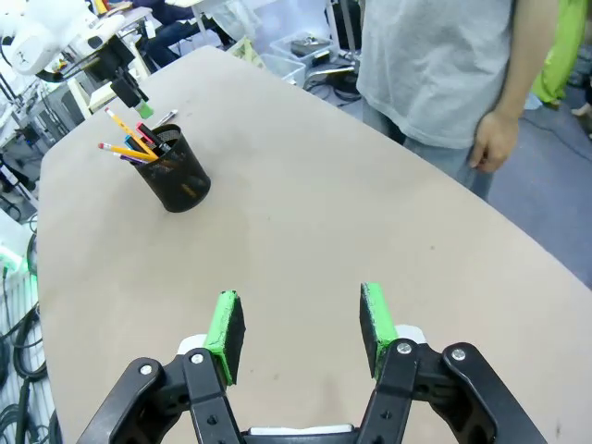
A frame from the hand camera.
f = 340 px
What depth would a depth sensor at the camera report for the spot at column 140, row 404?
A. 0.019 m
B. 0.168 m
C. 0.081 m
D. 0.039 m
C
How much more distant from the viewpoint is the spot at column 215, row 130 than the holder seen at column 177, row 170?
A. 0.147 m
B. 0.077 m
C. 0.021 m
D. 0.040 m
A
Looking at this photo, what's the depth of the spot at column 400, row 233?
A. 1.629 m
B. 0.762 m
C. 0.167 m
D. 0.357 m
D
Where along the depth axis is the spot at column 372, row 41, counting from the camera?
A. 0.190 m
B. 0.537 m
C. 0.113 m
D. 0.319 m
B
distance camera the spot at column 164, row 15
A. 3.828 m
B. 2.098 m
B
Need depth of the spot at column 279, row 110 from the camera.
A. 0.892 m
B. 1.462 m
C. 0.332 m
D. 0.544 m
D
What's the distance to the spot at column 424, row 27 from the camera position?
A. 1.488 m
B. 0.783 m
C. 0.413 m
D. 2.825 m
C
